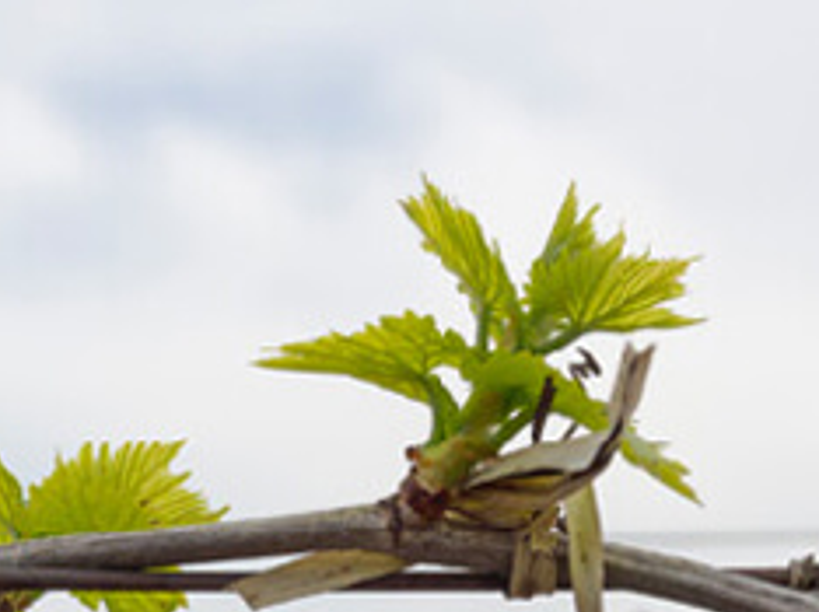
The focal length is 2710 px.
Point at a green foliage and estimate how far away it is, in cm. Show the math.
Pixel: (505, 337)
Opposite edges: (264, 365), (684, 292)
Span in pixels = sqrt((684 - 264)^2 + (365 - 292)^2) = 426 px
Real span ≈ 8.0 cm
Depth = focal length * real span / span in pixels = 2710 * 8.0 / 426 = 50.9 cm
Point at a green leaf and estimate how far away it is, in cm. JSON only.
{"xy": [57, 512], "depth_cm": 54.7}
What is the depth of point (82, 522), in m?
0.548
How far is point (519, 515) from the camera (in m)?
0.513
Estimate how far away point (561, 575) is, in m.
0.524
